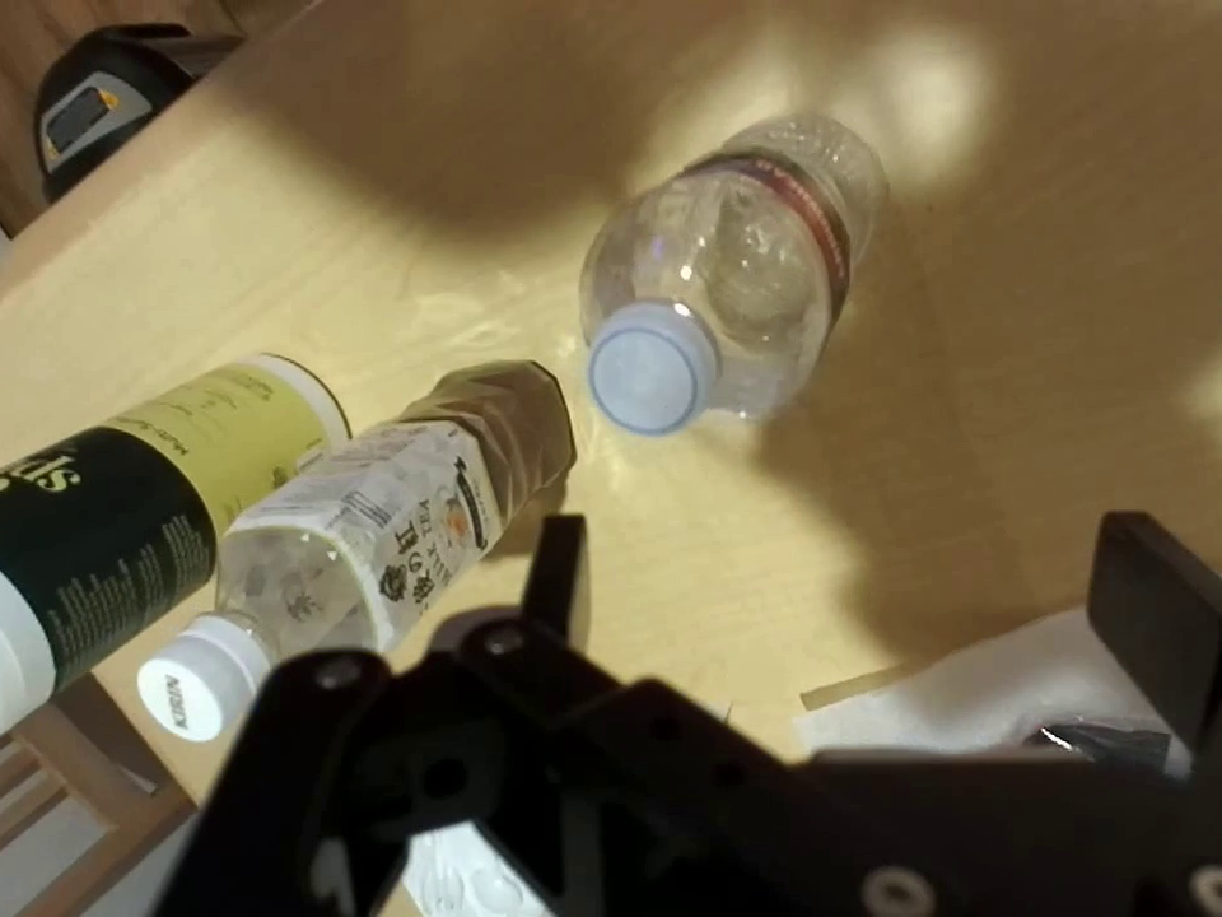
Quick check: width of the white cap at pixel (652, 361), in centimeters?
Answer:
3
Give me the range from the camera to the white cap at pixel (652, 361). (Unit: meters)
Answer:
0.19
